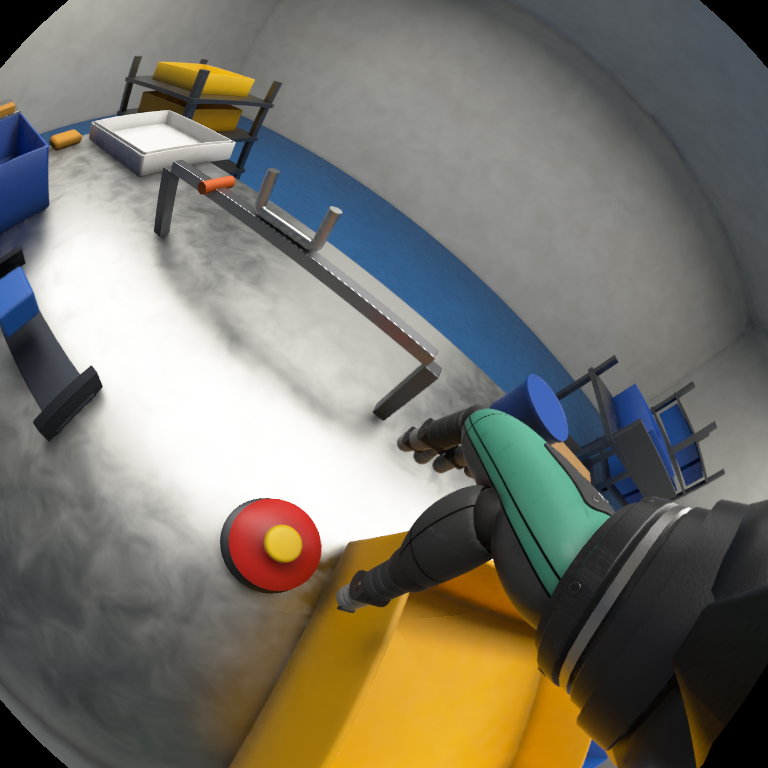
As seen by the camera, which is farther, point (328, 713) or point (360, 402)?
point (360, 402)

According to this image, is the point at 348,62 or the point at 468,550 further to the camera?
the point at 348,62

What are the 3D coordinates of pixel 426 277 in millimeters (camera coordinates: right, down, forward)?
(434, -1088, 2909)

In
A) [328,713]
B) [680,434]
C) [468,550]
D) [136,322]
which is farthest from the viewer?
[680,434]

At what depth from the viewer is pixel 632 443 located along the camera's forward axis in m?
1.214

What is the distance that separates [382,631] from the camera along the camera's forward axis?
0.165 m

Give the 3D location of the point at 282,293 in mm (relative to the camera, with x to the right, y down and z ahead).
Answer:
(-177, -158, 485)

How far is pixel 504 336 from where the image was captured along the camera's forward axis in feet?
10.794

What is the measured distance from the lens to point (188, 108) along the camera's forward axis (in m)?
0.793

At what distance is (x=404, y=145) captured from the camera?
3.091 meters

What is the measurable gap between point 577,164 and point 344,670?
175.08 inches

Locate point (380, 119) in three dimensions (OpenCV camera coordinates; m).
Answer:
(-0.047, -3.551, 2.918)

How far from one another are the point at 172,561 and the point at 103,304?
35.0cm

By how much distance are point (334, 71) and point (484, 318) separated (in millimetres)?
4145

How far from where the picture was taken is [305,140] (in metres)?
3.362

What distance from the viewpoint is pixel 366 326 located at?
0.563 metres

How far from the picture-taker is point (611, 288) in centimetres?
322.1

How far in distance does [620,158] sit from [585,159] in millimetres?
512

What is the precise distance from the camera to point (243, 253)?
48.1cm

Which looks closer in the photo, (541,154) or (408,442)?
(408,442)

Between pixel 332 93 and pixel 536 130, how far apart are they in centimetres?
281.0

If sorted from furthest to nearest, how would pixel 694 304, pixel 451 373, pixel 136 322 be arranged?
pixel 694 304
pixel 451 373
pixel 136 322

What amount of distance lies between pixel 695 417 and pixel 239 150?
7.221m
